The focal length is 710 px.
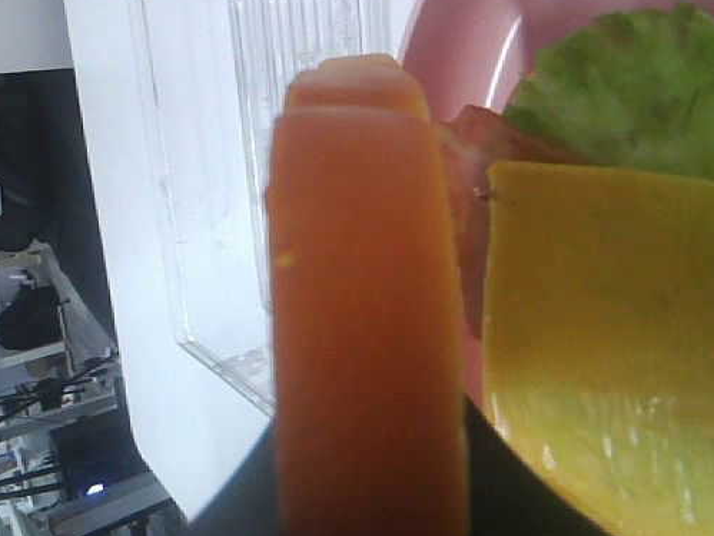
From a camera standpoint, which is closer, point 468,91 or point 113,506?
point 468,91

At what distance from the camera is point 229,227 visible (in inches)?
15.97

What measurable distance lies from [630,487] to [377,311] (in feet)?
0.41

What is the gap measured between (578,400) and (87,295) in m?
1.07

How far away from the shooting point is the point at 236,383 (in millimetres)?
322

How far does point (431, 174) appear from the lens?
7.6cm

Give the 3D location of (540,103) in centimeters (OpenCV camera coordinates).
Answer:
(4.5, -4.0, 17.6)

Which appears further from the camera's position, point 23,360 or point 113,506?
point 23,360

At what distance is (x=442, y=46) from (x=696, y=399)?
0.12 m

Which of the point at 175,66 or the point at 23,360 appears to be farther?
the point at 23,360

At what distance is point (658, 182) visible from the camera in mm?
152

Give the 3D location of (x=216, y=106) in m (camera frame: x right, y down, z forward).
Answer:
(-0.077, -0.088, 0.391)

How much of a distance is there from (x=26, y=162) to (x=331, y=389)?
1.16 metres

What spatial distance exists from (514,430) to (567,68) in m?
0.09

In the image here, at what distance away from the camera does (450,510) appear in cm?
7.4

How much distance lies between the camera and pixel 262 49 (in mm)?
337

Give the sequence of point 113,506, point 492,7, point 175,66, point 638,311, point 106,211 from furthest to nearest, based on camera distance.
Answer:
point 113,506
point 106,211
point 175,66
point 492,7
point 638,311

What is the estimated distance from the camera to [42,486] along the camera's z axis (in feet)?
7.97

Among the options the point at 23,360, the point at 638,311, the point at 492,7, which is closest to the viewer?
the point at 638,311

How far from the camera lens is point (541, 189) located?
0.17 m

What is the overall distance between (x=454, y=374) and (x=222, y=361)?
283mm

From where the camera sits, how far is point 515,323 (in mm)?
184

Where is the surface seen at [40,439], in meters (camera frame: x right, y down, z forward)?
(-1.285, 0.694, 2.951)
